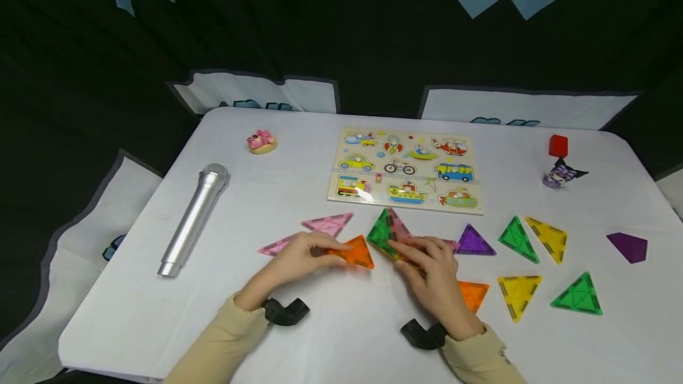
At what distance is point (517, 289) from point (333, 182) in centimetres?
36.9

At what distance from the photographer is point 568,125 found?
60.4 cm

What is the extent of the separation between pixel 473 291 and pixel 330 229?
0.252 metres

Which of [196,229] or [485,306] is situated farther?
[196,229]

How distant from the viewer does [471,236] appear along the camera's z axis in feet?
1.501

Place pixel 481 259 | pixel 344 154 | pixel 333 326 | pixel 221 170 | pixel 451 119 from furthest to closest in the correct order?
pixel 451 119
pixel 344 154
pixel 221 170
pixel 481 259
pixel 333 326

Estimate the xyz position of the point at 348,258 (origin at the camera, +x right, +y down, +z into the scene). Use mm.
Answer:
(0, 111, 384)

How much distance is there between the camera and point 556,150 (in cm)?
56.6

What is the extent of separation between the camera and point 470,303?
391 mm

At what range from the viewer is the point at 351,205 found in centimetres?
50.9

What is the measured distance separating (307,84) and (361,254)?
0.435 metres

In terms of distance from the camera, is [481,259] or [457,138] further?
[457,138]

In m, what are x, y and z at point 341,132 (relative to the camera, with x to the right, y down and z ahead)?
(-0.017, -0.153, 0.606)

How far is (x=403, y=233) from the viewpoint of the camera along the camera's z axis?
0.439m

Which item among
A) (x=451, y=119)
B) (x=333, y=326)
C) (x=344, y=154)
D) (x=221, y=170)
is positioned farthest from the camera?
(x=451, y=119)

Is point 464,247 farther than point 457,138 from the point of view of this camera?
No

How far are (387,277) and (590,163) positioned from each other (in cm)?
51.2

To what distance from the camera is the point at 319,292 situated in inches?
15.89

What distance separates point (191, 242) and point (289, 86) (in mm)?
409

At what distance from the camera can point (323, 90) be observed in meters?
0.589

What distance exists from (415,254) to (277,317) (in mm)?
208

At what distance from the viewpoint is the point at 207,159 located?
56.1 cm

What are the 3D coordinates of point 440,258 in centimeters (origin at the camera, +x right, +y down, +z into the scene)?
(13.0, 10.6, 36.7)
